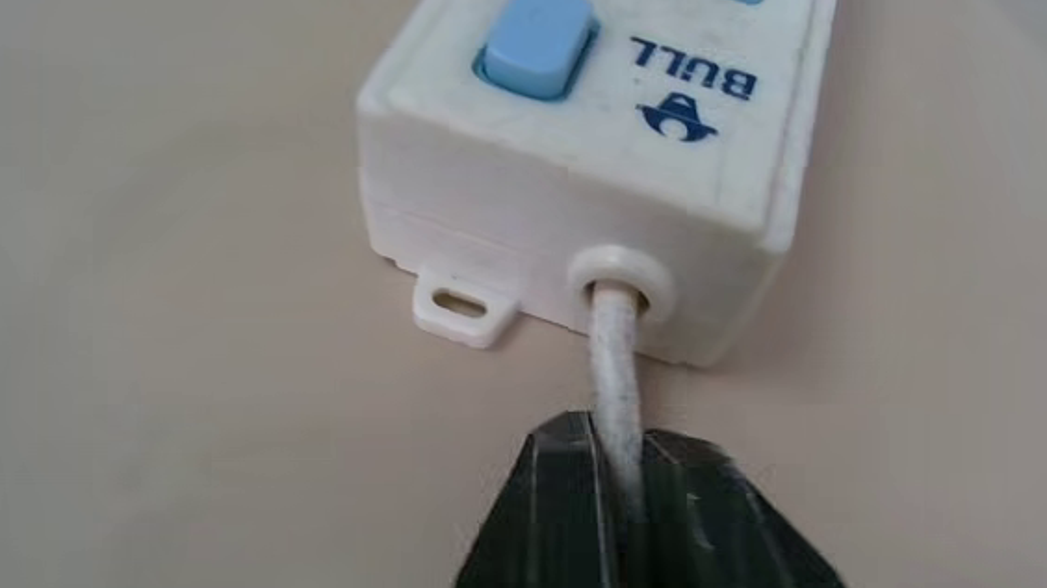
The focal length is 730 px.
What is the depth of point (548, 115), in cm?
10.1
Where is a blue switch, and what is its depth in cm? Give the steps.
Position in the image: (535, 36)
Edges: (495, 20), (580, 61)
Size in pixels = √((580 − 495)² + (61 − 20)²) = 94 px
Physical size ≈ 1.3 cm
Depth = focal length × physical size ÷ size in pixels = 730 × 1.3 ÷ 94 = 10.1 cm
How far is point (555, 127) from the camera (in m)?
0.10
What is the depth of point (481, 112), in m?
0.10
